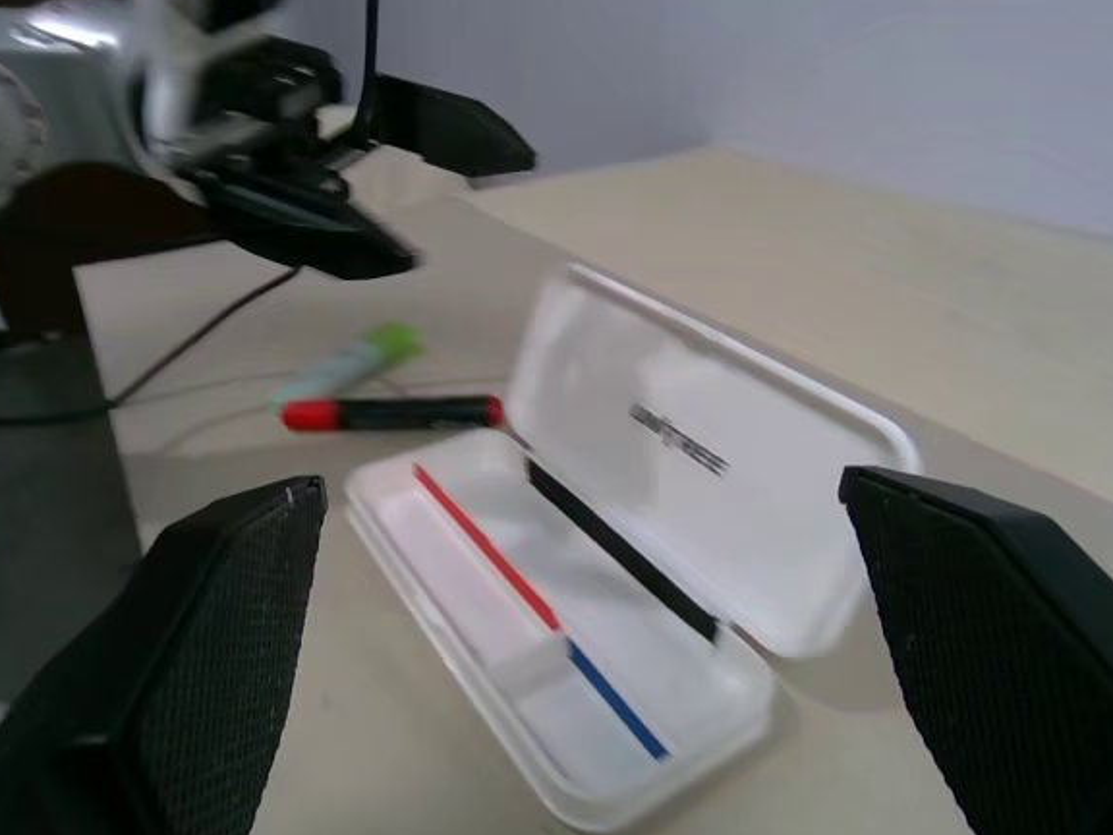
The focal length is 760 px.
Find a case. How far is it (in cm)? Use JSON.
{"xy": [584, 557], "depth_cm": 31.6}
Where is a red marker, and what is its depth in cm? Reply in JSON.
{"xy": [416, 412], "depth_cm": 41.8}
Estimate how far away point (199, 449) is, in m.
0.412
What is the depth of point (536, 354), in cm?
37.6
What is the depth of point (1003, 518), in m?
0.074
